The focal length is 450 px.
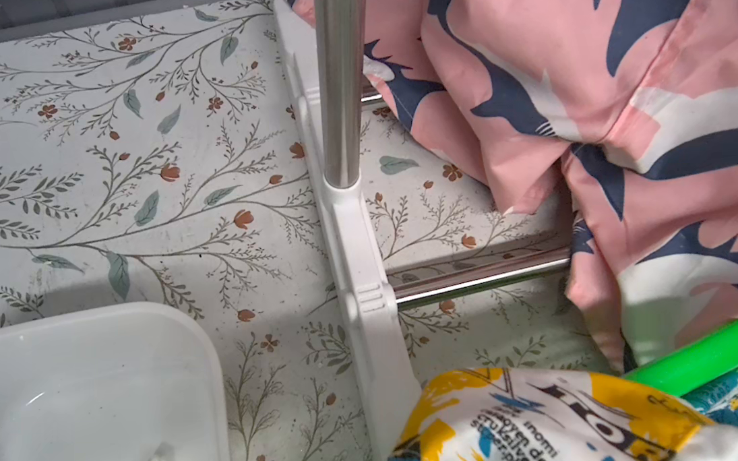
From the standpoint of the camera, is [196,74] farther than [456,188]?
Yes

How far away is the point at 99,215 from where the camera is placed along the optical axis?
13.27 inches

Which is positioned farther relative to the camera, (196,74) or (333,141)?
(196,74)

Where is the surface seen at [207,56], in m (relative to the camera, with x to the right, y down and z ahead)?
(-0.148, -0.146, 0.420)

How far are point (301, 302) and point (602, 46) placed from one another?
221 millimetres

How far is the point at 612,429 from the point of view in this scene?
154 mm

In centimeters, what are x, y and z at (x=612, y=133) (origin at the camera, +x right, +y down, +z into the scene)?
(12.5, -4.5, 25.3)

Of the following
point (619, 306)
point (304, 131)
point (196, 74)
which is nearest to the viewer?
point (619, 306)

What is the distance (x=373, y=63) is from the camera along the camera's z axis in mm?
366

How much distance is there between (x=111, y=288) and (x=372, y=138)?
9.04 inches

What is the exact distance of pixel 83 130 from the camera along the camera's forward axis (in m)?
0.37

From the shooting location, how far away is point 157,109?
388 millimetres

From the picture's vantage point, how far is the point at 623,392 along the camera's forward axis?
6.74 inches

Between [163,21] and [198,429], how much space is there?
355mm

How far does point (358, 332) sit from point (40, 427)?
0.21 meters

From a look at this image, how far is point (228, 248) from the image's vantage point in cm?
33.3

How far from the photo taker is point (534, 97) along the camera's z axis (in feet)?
0.88

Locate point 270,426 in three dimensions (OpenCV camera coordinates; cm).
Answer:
(-6.4, 11.8, 27.5)

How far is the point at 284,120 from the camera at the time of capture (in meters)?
0.39

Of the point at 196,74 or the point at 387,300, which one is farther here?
the point at 196,74

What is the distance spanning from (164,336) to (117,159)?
177mm

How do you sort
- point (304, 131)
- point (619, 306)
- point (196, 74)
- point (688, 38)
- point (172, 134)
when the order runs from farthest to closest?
1. point (196, 74)
2. point (172, 134)
3. point (304, 131)
4. point (619, 306)
5. point (688, 38)

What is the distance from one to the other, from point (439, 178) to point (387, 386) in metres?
0.18
